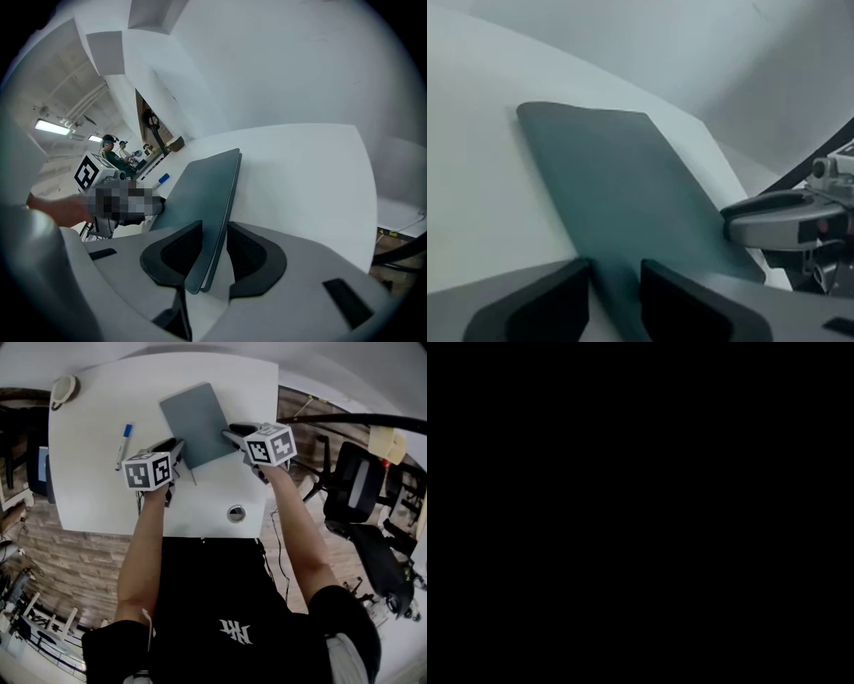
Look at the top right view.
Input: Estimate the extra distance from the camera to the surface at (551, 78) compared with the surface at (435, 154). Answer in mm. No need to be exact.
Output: around 120 mm
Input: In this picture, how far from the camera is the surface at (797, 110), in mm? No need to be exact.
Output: around 788 mm
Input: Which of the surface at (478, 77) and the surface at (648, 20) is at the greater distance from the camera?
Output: the surface at (648, 20)
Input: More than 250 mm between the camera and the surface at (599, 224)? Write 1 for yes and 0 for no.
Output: 0
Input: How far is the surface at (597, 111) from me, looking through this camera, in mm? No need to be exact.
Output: around 176 mm
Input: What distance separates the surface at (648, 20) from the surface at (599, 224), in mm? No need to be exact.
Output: around 480 mm
